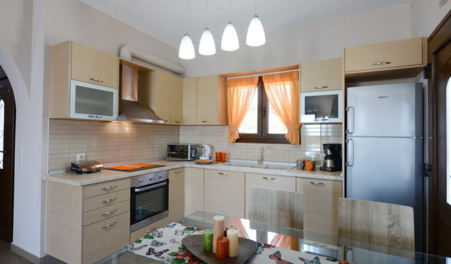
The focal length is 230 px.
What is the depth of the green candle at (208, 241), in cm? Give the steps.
Endpoints: (208, 229), (208, 250)
Actual size ≈ 10.4 cm
Size in the image = 250 − 229 = 21 px
Distance from the camera = focal length × actual size / size in the image = 230 × 10.4 / 21 = 113.9 cm
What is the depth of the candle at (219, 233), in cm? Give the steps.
Endpoints: (216, 215), (215, 253)
Actual size ≈ 18.1 cm
Size in the image = √((216 − 215)² + (253 − 215)²) = 38 px
Distance from the camera = focal length × actual size / size in the image = 230 × 18.1 / 38 = 109.6 cm
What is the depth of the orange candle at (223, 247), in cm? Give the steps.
Endpoints: (222, 236), (222, 259)
Actual size ≈ 10.3 cm
Size in the image = 259 − 236 = 23 px
Distance from the camera = focal length × actual size / size in the image = 230 × 10.3 / 23 = 103.0 cm
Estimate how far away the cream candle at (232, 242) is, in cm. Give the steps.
Endpoints: (231, 228), (234, 257)
Actual size ≈ 13.1 cm
Size in the image = √((234 − 231)² + (257 − 228)²) = 29 px
Distance from the camera = focal length × actual size / size in the image = 230 × 13.1 / 29 = 103.9 cm
